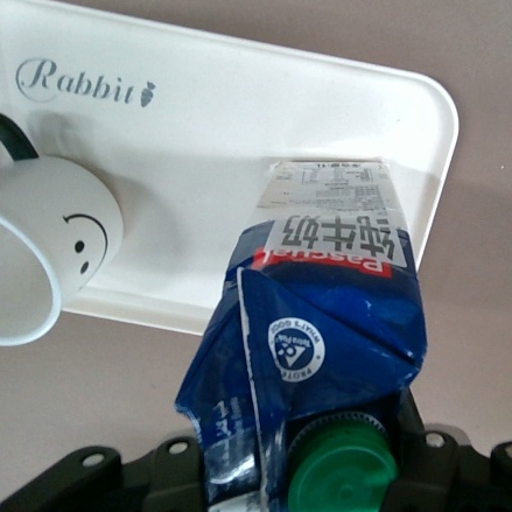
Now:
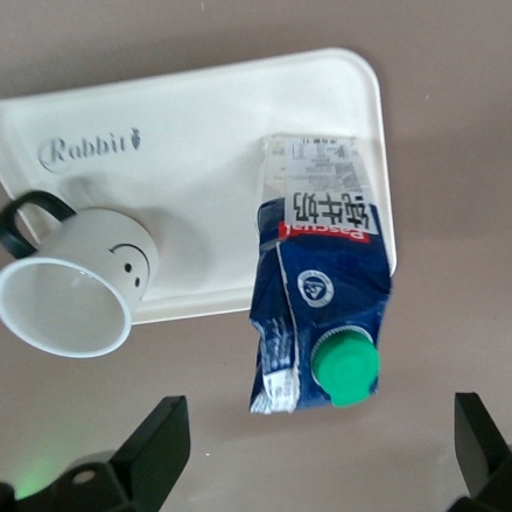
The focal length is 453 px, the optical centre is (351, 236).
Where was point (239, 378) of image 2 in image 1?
[164, 408]
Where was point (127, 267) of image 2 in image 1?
[78, 245]
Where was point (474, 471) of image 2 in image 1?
on the gripper
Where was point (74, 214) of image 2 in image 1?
[35, 157]
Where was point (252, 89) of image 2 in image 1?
[309, 85]
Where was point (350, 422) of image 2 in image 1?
hidden
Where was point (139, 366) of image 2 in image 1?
[48, 359]
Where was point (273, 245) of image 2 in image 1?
moved
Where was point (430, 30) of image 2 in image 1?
out of view
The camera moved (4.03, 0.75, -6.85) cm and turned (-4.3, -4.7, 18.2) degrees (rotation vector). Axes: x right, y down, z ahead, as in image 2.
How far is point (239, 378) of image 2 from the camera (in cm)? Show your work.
In image 1: (164, 408)
Lens distortion: small
With the camera's turn undone = (164, 408) rotated by (4.3, 4.7, -18.2) degrees = (264, 408)
Parallax in y = 408 - 378 = 30 px
Pixels from centre = 408 - 236 = 172 px
Depth = (focal length * move down - pixels from centre * move ahead) / parallax = (453 * 0.75 - 172 * (-6.85)) / 30 = (339.75 - (-1178.2)) / 30 = 1517.95 / 30 = 50.6 cm
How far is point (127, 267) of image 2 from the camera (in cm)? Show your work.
In image 1: (78, 245)
Lens distortion: small
With the camera's turn undone = (78, 245) rotated by (4.3, 4.7, -18.2) degrees = (137, 287)
Parallax in y = 287 - 267 = 20 px
Pixels from centre = 287 - 236 = 51 px
Depth = (focal length * move down - pixels from centre * move ahead) / parallax = (453 * 0.75 - 51 * (-6.85)) / 20 = (339.75 - (-349.35)) / 20 = 689.1 / 20 = 34.5 cm
